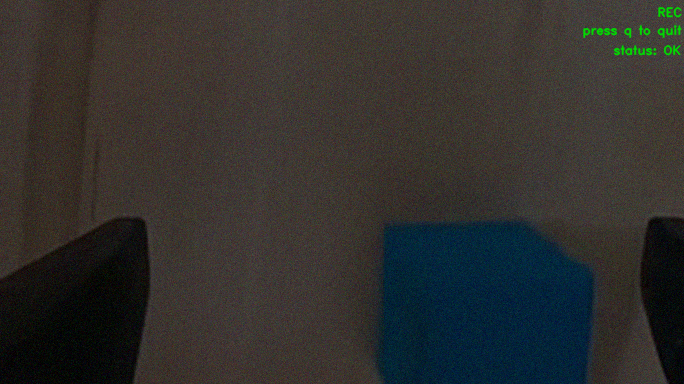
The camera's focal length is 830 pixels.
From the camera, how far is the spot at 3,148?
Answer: The range from the camera to the spot at 3,148 is 5.6 inches.
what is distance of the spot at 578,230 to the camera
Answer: The camera's distance to the spot at 578,230 comes out to 6.6 inches.
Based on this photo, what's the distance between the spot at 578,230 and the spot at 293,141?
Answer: The actual distance between the spot at 578,230 and the spot at 293,141 is close to 2.4 inches.
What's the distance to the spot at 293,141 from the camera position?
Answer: The distance from the camera to the spot at 293,141 is 6.0 inches.
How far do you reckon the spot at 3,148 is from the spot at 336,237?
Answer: The vector from the spot at 3,148 to the spot at 336,237 has a length of 2.5 inches.
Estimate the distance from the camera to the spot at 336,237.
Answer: In this image, the depth of the spot at 336,237 is roughly 6.3 inches.
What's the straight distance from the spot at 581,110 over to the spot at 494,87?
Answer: The spot at 581,110 and the spot at 494,87 are 0.7 inches apart.
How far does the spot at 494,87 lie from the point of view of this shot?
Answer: The spot at 494,87 appears at a camera distance of 6.2 inches.
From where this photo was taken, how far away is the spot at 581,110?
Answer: The camera's distance to the spot at 581,110 comes out to 6.4 inches.
